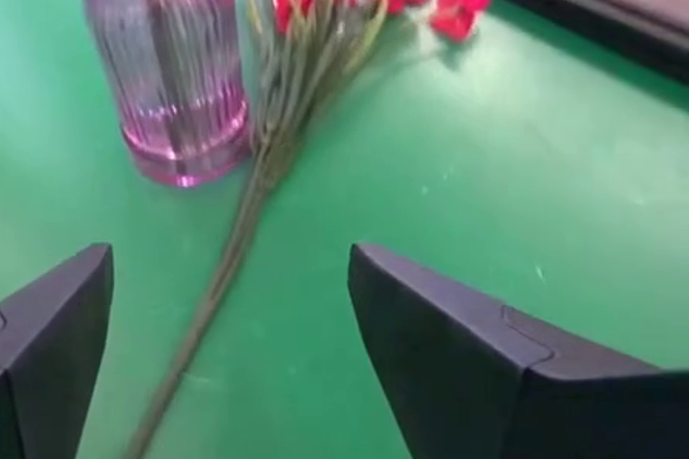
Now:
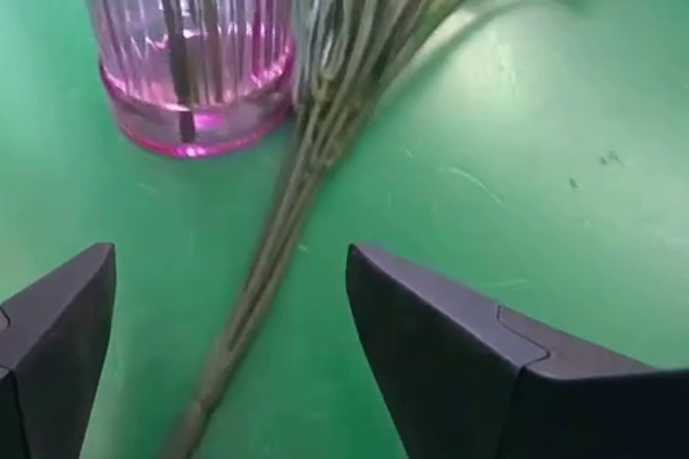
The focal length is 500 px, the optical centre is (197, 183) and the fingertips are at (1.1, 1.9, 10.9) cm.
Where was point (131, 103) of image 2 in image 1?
[143, 153]
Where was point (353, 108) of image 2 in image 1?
[288, 146]
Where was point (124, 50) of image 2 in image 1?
[136, 117]
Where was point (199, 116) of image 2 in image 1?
[188, 159]
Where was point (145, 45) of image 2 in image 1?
[149, 114]
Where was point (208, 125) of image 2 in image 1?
[195, 164]
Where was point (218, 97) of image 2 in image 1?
[197, 148]
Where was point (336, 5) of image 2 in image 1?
[277, 72]
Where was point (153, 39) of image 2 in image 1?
[154, 110]
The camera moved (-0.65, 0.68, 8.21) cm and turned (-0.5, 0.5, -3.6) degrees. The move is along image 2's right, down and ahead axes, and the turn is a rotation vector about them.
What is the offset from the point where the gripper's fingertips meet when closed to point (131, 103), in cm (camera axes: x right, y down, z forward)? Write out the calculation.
Match in image 1: (143, 153)
Lens distortion: small
With the camera's turn undone = (143, 153) rotated by (0.5, -0.5, 3.6) degrees = (141, 145)
Shift in y = 145 - 103 = 42 px
Pixels from centre = 145 - 183 = -38 px
Depth = (focal length · move down - pixels from centre · move ahead) / shift = (500 · 0.68 - (-38) · 8.21) / 42 = (340 - (-311.98)) / 42 = 651.98 / 42 = 15.5 cm
Right of the camera = (x - centre x) · depth / focal length = (131 - 197) · 15.5 / 500 = -2.0 cm
Down from the camera = (y - centre y) · depth / focal length = (103 - 183) · 15.5 / 500 = -2.5 cm
Offset = (right, down, depth) - fingertips = (-2.0, -2.5, 15.5) - (1.1, 1.9, 10.9) = (-3.1, -4.4, 4.6) cm
Would the fingertips close on that exact spot? no
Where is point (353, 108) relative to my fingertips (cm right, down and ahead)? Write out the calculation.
Match in image 1: (288, 146)
Lens distortion: small
With the camera's turn undone = (288, 146) rotated by (0.5, -0.5, 3.6) degrees = (286, 147)
Shift in x = 286 - 353 = -67 px
Pixels from centre = 286 - 197 = 89 px
Depth = (focal length · move right - pixels from centre · move ahead) / shift = (500 · (-0.65) - 89 · 8.21) / (-67) = (-325 - 730.69) / (-67) = -1055.69 / (-67) = 15.8 cm
Right of the camera = (x - centre x) · depth / focal length = (353 - 197) · 15.8 / 500 = 4.9 cm
Down from the camera = (y - centre y) · depth / focal length = (108 - 183) · 15.8 / 500 = -2.4 cm
Offset = (right, down, depth) - fingertips = (4.9, -2.4, 15.8) - (1.1, 1.9, 10.9) = (3.8, -4.3, 4.9) cm
Would the fingertips close on that exact spot? no
